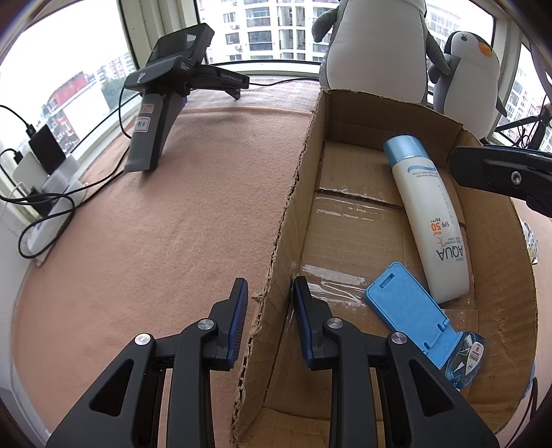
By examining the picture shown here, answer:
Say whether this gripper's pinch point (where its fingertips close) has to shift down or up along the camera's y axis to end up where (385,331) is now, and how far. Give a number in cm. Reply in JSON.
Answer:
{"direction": "down", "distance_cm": 2.9}

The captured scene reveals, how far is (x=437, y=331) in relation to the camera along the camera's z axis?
0.094 m

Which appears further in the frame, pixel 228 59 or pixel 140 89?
pixel 228 59

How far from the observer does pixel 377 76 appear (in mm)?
209

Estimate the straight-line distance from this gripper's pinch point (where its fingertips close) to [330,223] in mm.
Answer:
64

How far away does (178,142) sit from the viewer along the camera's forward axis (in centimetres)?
23.7

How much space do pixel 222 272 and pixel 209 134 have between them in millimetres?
182

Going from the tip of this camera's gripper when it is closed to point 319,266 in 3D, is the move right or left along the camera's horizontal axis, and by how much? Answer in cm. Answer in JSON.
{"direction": "right", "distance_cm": 3.2}

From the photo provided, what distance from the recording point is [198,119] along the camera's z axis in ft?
0.877

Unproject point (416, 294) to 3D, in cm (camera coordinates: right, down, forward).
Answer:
(9.4, 4.2, 11.0)

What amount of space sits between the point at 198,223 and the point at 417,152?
0.195 m

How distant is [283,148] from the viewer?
21.1 centimetres

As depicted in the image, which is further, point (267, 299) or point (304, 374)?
point (304, 374)

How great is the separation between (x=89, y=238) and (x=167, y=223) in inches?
4.27

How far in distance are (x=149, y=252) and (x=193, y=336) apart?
113 mm

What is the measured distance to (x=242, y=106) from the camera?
26.8 cm

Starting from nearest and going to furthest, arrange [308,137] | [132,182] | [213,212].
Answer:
[308,137]
[213,212]
[132,182]

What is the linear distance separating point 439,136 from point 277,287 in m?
0.226

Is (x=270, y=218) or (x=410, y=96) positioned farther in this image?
(x=410, y=96)

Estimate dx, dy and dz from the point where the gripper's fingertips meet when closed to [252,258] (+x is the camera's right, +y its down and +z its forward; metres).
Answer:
(-0.013, -0.014, 0.017)

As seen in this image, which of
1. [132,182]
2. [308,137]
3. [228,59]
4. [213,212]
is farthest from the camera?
[228,59]

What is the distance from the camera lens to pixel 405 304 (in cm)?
10.8

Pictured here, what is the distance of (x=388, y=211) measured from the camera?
0.156m

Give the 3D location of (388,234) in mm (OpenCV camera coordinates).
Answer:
(89, 4, 146)

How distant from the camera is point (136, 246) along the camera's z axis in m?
0.159

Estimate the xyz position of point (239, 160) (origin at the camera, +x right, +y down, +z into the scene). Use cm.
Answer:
(-3.3, -7.0, 20.5)

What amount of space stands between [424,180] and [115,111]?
51.8 cm
